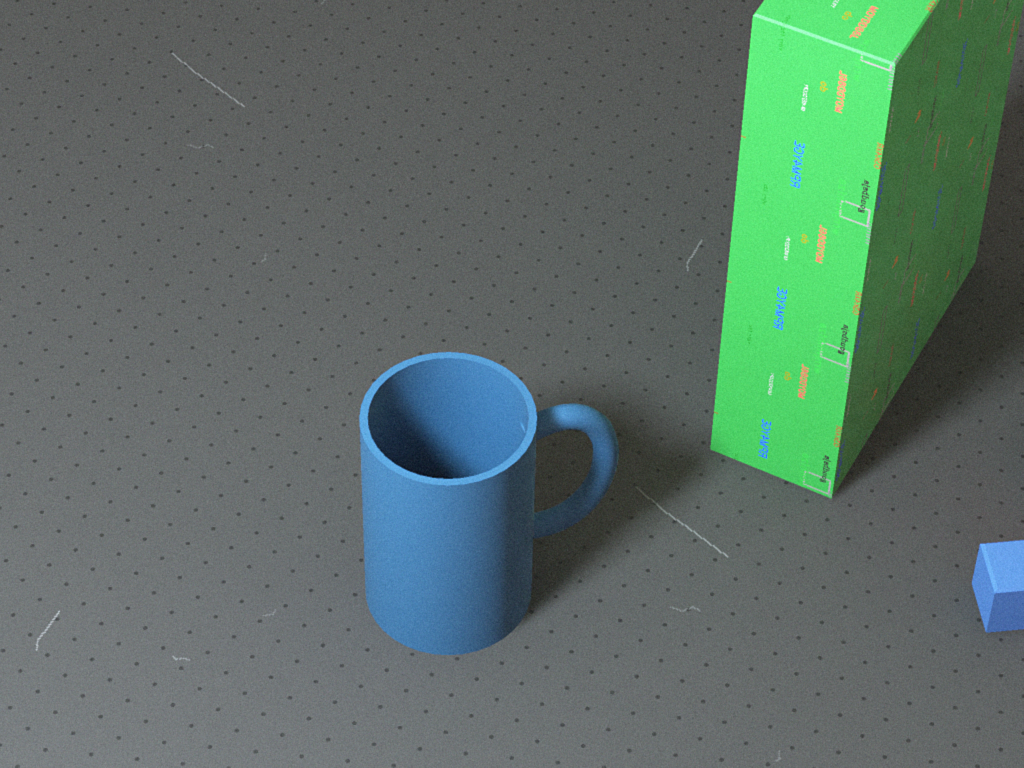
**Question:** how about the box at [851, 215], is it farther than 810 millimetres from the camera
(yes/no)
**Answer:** yes

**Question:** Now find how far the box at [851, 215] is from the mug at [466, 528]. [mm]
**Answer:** 182 millimetres

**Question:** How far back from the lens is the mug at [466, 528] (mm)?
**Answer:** 1100 millimetres

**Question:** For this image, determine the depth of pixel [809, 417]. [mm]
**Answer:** 1184 millimetres

